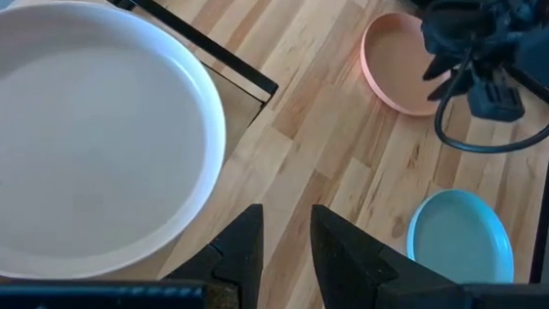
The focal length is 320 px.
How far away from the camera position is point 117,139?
22.6cm

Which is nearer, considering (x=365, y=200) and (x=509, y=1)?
(x=509, y=1)

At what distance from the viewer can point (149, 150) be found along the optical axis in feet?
0.76

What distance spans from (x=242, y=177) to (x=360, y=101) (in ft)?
0.76

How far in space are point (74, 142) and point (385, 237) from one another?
1.312ft

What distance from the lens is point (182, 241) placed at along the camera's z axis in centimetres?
35.8

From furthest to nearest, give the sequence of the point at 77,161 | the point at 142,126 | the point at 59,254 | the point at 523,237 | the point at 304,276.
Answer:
the point at 523,237, the point at 304,276, the point at 142,126, the point at 77,161, the point at 59,254

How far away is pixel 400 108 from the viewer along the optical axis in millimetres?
512

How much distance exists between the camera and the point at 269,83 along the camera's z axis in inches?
9.69

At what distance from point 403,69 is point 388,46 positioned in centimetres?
4.9

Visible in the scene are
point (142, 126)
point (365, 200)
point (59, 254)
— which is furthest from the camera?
point (365, 200)

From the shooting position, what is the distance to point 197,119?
0.813 feet

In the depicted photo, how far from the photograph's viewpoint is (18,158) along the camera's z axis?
201 millimetres

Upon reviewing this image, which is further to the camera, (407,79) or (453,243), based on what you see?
(407,79)

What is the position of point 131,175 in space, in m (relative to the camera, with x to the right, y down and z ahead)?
(-0.104, 0.015, 0.224)

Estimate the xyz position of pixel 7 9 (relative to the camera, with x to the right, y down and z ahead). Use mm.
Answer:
(-178, -97, 204)

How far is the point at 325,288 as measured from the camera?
3.38 inches

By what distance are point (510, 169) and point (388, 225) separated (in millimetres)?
295

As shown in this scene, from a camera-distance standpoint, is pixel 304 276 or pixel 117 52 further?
pixel 304 276

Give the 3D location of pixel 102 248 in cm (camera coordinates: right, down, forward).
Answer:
(-11.5, 6.3, 20.2)

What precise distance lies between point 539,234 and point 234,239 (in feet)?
2.25

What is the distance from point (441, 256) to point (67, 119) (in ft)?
1.64

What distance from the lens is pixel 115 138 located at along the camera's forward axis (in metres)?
0.23
